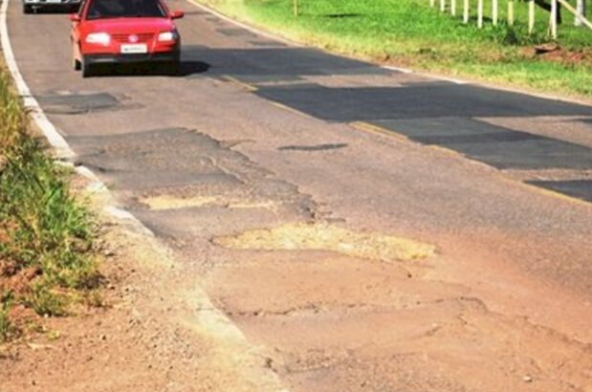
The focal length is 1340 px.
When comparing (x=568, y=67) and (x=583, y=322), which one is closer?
(x=583, y=322)

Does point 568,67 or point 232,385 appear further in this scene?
point 568,67

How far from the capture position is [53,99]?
2061 centimetres

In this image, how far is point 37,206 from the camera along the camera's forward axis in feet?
30.4

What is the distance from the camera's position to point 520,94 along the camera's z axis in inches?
822

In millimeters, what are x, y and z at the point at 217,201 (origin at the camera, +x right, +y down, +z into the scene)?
(-649, 43, 11111)

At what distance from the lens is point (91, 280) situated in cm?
781

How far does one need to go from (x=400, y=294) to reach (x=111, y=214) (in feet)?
10.2

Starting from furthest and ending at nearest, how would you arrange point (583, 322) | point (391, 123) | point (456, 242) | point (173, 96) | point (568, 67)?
1. point (568, 67)
2. point (173, 96)
3. point (391, 123)
4. point (456, 242)
5. point (583, 322)

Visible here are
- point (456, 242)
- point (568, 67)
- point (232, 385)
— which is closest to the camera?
point (232, 385)

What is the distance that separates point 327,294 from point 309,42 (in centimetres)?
2612

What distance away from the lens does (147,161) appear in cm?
1367

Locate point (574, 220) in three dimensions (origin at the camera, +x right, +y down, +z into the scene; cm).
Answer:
(209, 18, 1011)

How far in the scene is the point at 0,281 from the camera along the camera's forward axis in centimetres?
791

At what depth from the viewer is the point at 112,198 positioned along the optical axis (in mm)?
11125

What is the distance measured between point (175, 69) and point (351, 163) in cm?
1276

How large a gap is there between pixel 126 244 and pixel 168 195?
247cm

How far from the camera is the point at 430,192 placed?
11540mm

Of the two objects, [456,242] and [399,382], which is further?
[456,242]

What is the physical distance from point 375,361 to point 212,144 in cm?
871

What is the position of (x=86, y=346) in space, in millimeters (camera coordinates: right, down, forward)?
(-1045, 751, 6710)

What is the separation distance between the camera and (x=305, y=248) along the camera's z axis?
913 cm

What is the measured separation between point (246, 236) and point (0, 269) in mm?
2017
